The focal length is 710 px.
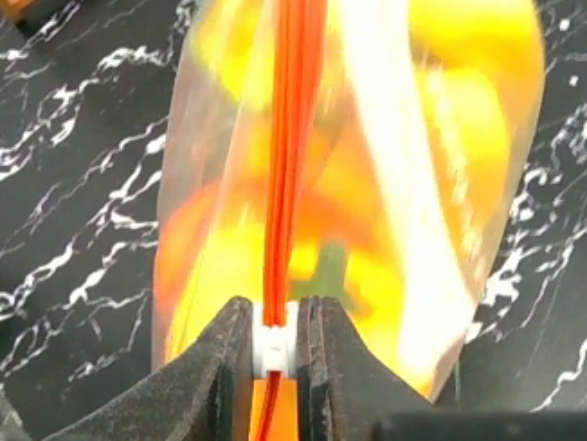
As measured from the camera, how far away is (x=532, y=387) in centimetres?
37.2

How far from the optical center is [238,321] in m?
0.136

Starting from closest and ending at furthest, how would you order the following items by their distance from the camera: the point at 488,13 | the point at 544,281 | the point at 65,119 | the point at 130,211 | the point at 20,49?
1. the point at 488,13
2. the point at 544,281
3. the point at 130,211
4. the point at 65,119
5. the point at 20,49

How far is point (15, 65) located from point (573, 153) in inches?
18.18

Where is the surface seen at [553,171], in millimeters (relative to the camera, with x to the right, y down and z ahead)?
(159, -30, 428)

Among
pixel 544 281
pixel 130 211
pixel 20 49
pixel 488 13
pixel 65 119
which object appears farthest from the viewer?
pixel 20 49

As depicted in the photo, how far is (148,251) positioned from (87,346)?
0.242ft

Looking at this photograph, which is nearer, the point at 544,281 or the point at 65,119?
the point at 544,281

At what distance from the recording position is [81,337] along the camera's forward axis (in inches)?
18.35

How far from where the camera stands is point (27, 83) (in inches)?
23.66

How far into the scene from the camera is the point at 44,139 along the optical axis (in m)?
0.563

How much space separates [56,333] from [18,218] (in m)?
0.107

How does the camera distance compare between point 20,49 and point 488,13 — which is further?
point 20,49

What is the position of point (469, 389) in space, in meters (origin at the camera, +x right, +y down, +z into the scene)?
(0.096, 0.092, 0.381)

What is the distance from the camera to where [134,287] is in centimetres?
47.3

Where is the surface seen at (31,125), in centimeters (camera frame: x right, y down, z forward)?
(-21.0, -7.7, 57.6)

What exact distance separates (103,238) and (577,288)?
0.312 m

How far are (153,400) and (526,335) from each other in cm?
32.7

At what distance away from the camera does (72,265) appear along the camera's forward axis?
0.496 m

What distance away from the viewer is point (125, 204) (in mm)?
510

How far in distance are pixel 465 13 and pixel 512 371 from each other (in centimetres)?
23.2

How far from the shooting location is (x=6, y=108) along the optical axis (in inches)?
23.38
